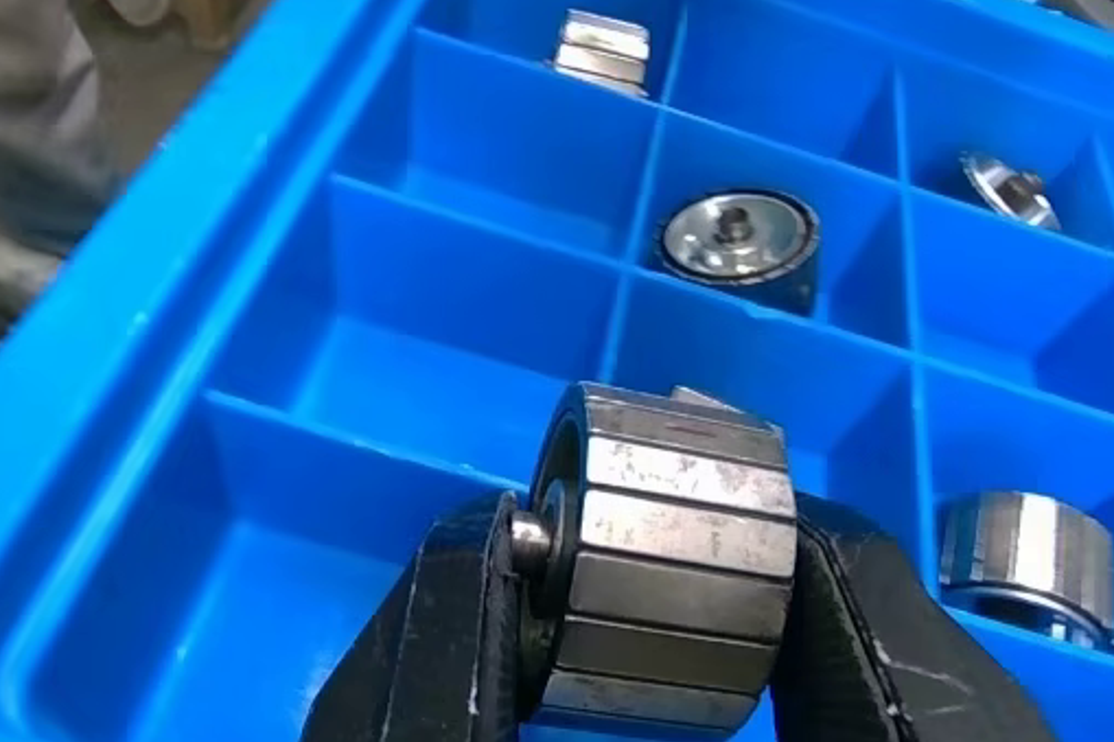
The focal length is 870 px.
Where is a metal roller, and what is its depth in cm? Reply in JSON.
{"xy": [657, 537], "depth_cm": 8.0}
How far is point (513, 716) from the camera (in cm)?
7.4
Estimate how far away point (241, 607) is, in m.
0.126
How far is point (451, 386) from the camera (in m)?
0.160
